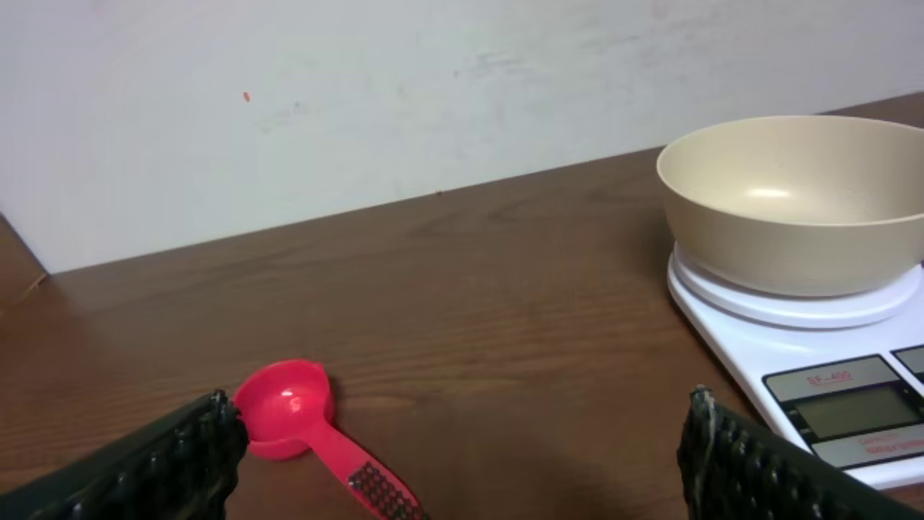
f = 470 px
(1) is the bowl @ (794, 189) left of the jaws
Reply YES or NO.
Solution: NO
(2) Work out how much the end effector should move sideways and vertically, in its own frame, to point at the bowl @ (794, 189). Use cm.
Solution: 25.2 centimeters to the right; 3.6 centimeters down
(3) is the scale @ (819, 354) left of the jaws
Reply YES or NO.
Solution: NO
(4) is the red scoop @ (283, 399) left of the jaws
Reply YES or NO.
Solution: YES
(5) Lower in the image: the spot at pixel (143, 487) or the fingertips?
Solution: the spot at pixel (143, 487)
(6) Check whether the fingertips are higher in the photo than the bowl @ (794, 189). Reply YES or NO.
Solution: NO
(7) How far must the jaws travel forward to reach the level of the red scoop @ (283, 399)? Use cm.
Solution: 17.6 centimeters
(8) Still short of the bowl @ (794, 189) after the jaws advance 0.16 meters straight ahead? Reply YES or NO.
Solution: YES
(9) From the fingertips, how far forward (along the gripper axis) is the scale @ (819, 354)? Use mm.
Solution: 141 millimeters
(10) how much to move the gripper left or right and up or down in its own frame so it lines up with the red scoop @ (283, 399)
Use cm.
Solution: 12.5 centimeters to the left; 15.5 centimeters down
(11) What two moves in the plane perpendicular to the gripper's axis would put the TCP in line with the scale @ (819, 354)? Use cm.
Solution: 19.9 centimeters to the right; 9.0 centimeters down
